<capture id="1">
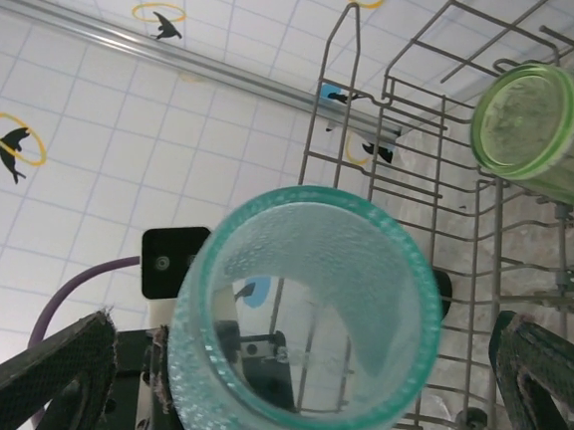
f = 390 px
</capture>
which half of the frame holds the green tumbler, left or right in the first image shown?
Right
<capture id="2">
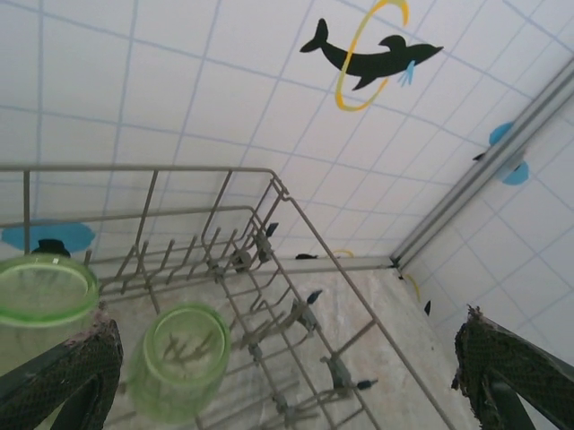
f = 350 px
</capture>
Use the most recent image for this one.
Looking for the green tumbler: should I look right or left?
Left
